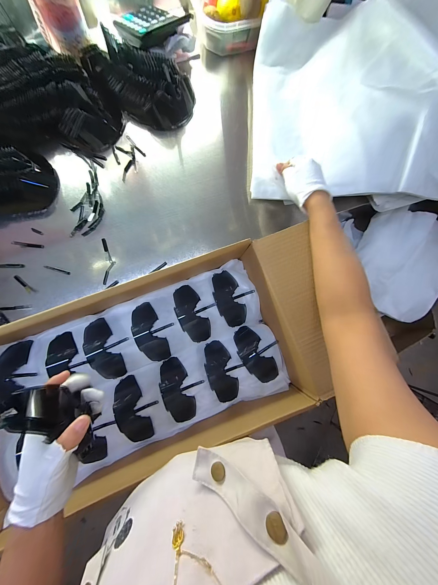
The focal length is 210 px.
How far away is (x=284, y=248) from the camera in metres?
0.40

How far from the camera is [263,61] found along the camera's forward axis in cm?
49.7

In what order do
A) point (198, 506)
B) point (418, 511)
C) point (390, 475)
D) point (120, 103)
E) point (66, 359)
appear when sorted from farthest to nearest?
point (120, 103) > point (66, 359) > point (198, 506) > point (390, 475) > point (418, 511)

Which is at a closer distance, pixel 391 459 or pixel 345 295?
pixel 391 459

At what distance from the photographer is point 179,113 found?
48.9cm

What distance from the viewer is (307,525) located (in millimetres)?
161

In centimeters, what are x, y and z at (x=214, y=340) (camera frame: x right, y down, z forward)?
(-1.2, 11.5, 51.2)

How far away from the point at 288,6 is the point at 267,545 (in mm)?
848

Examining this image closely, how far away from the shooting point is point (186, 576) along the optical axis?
0.16m

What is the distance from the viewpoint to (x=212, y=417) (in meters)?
0.49

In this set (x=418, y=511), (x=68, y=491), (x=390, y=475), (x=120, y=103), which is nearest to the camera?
(x=418, y=511)

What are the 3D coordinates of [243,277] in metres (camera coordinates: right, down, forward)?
(0.056, -0.034, 0.495)

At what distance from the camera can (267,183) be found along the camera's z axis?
46.5 centimetres

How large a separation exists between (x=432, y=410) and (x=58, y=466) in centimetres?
145.4

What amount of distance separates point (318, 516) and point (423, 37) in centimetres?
78.7

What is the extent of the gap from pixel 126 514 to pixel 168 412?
0.672 feet

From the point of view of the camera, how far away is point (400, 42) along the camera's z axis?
0.42m

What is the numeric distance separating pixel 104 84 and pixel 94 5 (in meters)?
0.21

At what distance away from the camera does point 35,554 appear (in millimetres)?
228

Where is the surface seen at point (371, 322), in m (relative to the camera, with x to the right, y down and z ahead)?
(0.210, 0.042, 0.295)

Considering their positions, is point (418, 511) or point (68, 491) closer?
point (418, 511)

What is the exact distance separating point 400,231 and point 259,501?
721 mm

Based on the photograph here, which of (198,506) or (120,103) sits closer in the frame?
(198,506)
